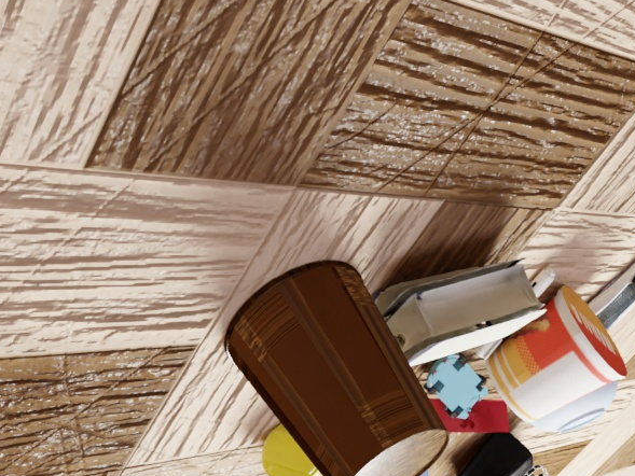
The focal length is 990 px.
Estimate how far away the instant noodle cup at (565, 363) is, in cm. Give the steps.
Opposite edges: (500, 397), (603, 323)
Real size across the line of sight ≈ 14.5 cm
Size in pixels = √((603 - 500)² + (397 - 323)²) = 127 px
Depth = focal length · real size / size in pixels = 990 · 14.5 / 127 = 113.0 cm
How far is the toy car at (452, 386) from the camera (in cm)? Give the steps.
Opposite edges: (433, 362), (474, 405)
Real size across the line of sight ≈ 6.7 cm
Size in pixels = √((474 - 433)² + (405 - 362)²) = 59 px
Depth = focal length · real size / size in pixels = 990 · 6.7 / 59 = 112.4 cm
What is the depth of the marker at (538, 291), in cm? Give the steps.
Opposite edges: (553, 268), (478, 359)
Real size across the line of sight ≈ 12.9 cm
Size in pixels = √((553 - 478)² + (359 - 268)²) = 118 px
Depth = focal length · real size / size in pixels = 990 · 12.9 / 118 = 108.2 cm
